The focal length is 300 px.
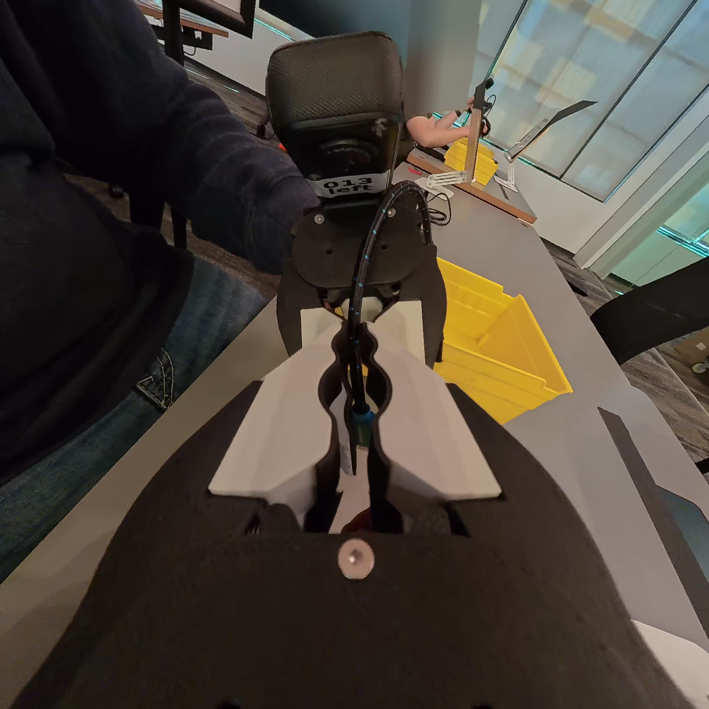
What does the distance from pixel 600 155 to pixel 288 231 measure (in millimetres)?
5536

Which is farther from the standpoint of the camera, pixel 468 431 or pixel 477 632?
pixel 468 431

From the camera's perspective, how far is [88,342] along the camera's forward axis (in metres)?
0.242

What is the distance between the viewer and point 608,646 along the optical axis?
4.1 centimetres

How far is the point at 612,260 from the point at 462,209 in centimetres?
449.9

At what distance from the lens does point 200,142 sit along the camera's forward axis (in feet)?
0.824

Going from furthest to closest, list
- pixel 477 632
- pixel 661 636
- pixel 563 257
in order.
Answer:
pixel 563 257
pixel 661 636
pixel 477 632

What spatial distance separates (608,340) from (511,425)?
93.3 centimetres

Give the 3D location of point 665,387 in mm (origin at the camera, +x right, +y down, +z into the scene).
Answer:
(2620, 278, 2502)

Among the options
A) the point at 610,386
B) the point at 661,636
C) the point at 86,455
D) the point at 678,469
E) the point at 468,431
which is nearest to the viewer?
the point at 468,431

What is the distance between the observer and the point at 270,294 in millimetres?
1488

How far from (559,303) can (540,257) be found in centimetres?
38.8

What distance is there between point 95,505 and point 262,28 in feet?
16.721

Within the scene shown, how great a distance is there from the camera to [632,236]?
4.063 m

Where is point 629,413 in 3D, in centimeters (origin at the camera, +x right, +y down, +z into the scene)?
(51.5, 11.0, 55.8)

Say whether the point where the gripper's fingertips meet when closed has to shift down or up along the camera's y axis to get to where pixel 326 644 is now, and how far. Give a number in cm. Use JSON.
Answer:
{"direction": "down", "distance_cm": 5.5}

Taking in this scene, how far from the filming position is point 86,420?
0.808 ft

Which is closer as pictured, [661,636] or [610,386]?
[661,636]

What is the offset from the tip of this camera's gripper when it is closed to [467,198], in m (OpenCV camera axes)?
(0.553, -0.748, 1.302)

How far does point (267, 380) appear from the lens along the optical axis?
0.312 feet

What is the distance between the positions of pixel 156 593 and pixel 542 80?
546.5 cm

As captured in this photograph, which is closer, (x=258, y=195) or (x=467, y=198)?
(x=258, y=195)

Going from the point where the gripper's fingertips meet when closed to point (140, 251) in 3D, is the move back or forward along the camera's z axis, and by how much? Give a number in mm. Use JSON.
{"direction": "forward", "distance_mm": 168}

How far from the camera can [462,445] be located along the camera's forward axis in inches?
2.93

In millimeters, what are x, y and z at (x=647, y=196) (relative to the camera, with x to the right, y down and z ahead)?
(3757, -2032, 3819)

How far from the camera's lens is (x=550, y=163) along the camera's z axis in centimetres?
410.4

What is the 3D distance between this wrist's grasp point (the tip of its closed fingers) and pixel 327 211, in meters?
0.071
